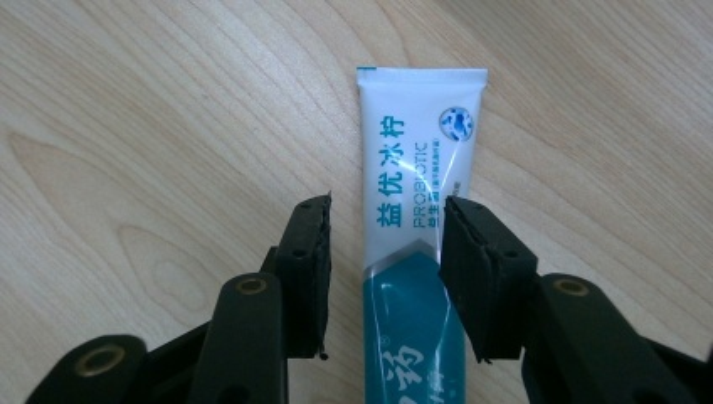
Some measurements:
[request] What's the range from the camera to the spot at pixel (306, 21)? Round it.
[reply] ~14 cm
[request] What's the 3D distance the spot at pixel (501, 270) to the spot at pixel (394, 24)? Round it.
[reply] ~11 cm
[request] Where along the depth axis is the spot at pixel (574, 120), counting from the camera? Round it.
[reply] ~14 cm
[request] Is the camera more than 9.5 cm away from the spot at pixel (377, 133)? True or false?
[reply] True
